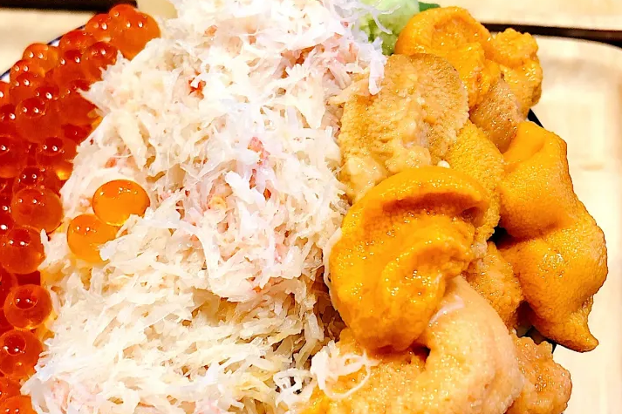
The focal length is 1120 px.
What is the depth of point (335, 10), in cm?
23.5
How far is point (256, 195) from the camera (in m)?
0.215
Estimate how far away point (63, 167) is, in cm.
24.4
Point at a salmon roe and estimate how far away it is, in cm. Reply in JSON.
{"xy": [2, 225], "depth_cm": 22.9}
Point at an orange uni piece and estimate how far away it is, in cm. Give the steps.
Position in the image: (551, 239)
Edge pixels: (525, 122), (576, 350)
Apparent span = sqrt((576 - 525)^2 + (350 - 122)^2) = 234 px
True span ≈ 4.5 cm
Distance from the camera = focal length * true span / apparent span = 1120 * 4.5 / 234 = 21.5 cm
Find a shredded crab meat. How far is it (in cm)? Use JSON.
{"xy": [204, 240], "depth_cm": 21.5}
